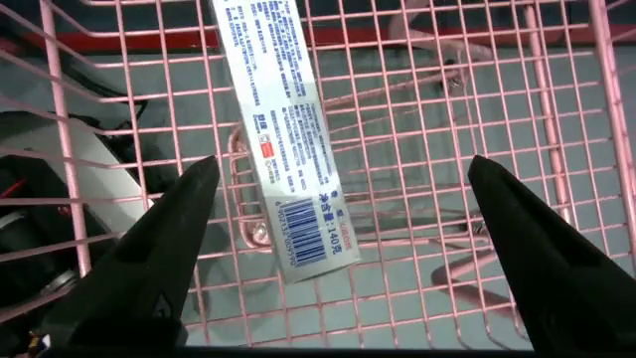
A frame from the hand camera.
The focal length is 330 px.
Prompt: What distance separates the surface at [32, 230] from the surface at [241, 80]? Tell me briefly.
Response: Estimated: 65.6 centimeters.

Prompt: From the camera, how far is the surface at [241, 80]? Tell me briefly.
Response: Close to 17.4 centimeters.

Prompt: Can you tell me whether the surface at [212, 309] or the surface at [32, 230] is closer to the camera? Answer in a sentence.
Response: I'd say the surface at [32, 230].

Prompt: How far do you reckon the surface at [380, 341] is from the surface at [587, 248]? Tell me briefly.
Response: Roughly 86.9 centimeters.

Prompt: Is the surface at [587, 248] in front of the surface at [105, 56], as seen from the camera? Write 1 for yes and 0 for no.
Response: 1

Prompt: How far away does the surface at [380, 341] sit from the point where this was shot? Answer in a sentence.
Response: That's 84.6 centimeters.

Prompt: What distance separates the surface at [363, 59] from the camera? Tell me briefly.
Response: Depth: 84.0 centimeters.

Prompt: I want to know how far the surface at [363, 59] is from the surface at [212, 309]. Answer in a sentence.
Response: It's about 74.9 centimeters.

